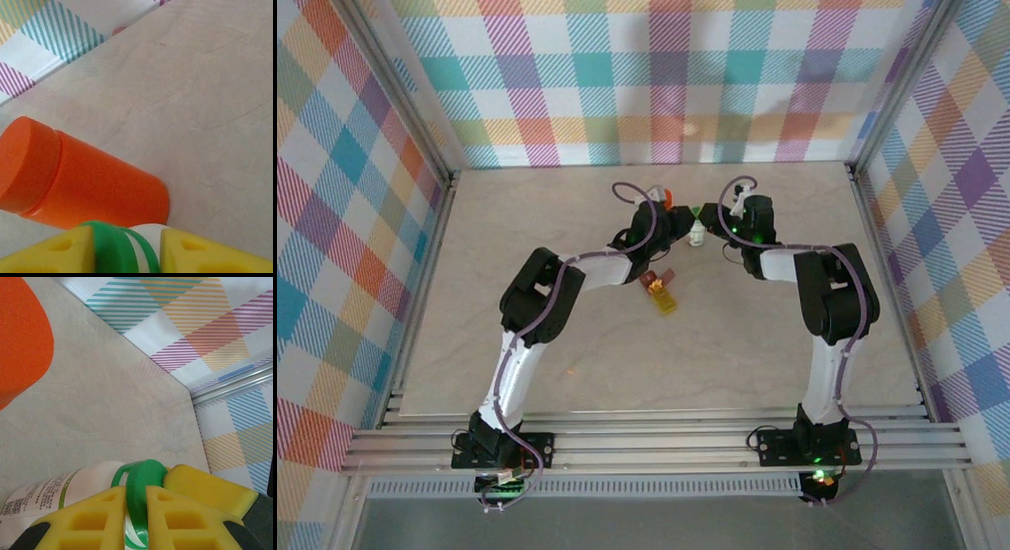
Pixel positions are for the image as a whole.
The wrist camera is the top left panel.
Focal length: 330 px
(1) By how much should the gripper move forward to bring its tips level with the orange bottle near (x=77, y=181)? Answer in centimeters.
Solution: About 7.5 cm.
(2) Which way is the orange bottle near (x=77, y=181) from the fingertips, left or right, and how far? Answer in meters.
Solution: Left by 0.026 m.
